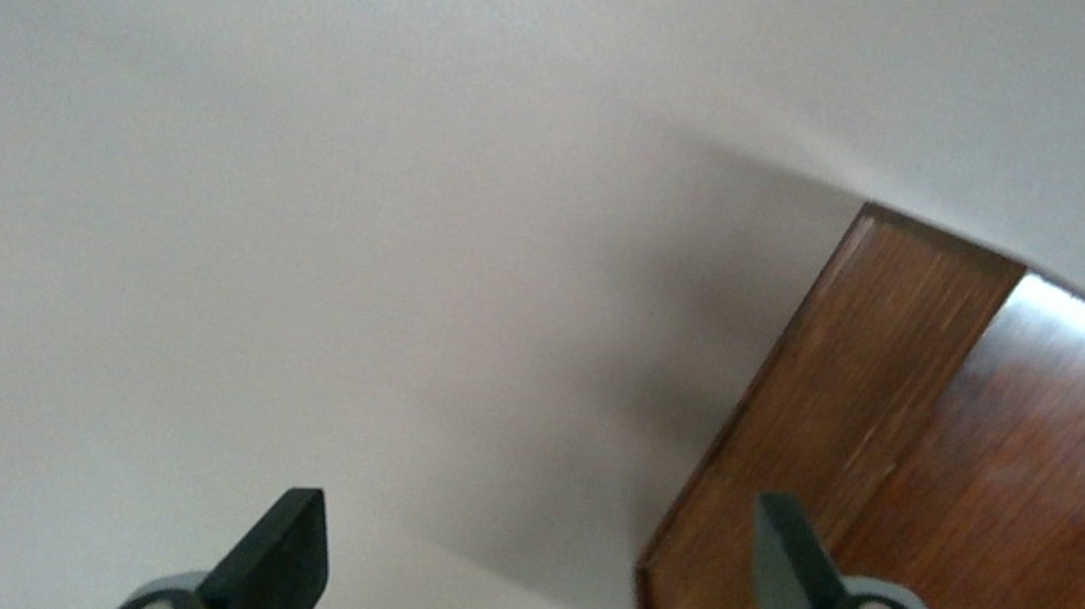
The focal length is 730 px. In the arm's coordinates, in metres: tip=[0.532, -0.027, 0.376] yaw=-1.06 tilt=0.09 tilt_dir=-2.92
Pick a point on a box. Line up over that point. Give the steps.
Box: at (916, 453)
Spot straight below the gripper: (584, 249)
Gap right in the picture ≈ 0.161 m
Gap up in the picture ≈ -0.065 m
Picture right, in the arm's axes = (cos(yaw), sin(yaw)) = (cos(-1.06), sin(-1.06)) = (0.489, -0.872)
Picture up, in the arm's axes = (-sin(yaw), cos(yaw)) = (0.872, 0.489)
Move = gap right · picture right + gap up · picture up = 0.161 · (0.489, -0.872) + (-0.065) · (0.872, 0.489) = (0.022, -0.172) m
Goal = tip + move = (0.532, -0.027) + (0.022, -0.172) = (0.554, -0.199) m
Length of the move = √(0.022² + (-0.172)²) = 0.173 m
Lined up before moving (within 0.02 m)? 0.173 ≥ 0.02, so no
